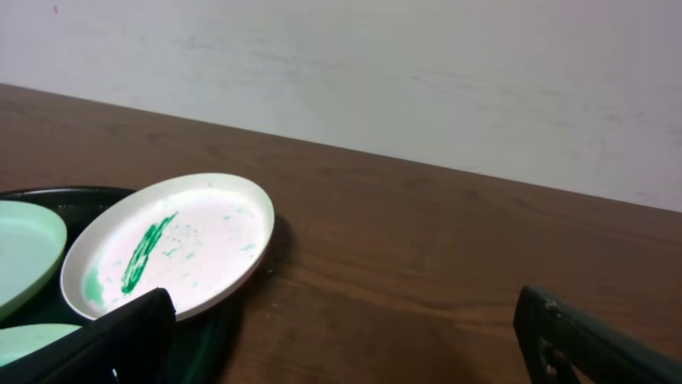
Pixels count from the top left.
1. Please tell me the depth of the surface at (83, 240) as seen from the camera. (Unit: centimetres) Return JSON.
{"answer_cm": 31.7}
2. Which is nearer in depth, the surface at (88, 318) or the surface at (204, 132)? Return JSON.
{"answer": "surface at (88, 318)"}
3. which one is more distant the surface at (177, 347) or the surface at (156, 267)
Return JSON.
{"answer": "surface at (156, 267)"}
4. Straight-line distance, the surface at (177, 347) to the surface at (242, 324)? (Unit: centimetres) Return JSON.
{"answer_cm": 5.1}
